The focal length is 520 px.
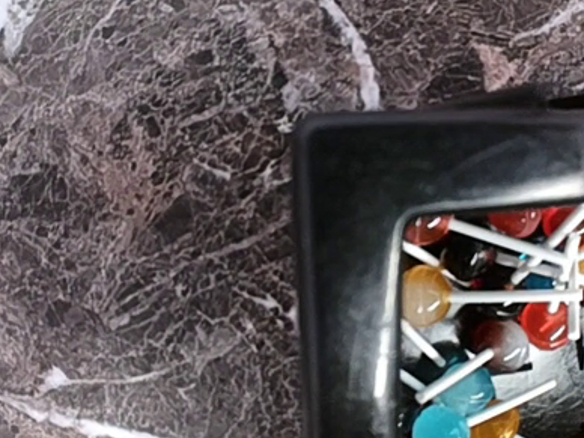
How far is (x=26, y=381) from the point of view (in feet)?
0.472

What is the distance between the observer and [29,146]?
13.7cm

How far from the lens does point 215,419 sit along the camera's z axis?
0.479ft

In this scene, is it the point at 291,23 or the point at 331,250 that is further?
the point at 291,23

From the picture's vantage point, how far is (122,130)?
0.138 meters

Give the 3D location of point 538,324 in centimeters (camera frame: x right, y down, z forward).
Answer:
(6.2, 2.8, 11.9)

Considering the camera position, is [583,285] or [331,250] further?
[583,285]

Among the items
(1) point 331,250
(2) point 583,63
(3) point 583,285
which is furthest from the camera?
(2) point 583,63

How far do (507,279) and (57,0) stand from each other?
0.484 ft

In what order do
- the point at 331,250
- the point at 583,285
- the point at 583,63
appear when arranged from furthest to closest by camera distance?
the point at 583,63
the point at 583,285
the point at 331,250

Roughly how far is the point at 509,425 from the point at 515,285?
3.8 centimetres

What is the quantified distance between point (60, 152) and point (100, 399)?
0.074m

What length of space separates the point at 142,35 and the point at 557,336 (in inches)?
5.45

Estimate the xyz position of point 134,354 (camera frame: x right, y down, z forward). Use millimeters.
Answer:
(-46, 40, 144)

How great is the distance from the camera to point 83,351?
14.3 centimetres

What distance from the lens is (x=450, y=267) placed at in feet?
0.405

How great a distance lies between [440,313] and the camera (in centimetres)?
11.6

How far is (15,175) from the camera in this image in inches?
5.44

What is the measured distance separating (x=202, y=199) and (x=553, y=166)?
10.7 centimetres

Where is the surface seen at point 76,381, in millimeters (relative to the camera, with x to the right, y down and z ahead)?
(-66, 50, 144)

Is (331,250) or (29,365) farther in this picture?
(29,365)

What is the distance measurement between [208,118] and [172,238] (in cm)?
3.4

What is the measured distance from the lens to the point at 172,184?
13.9 cm
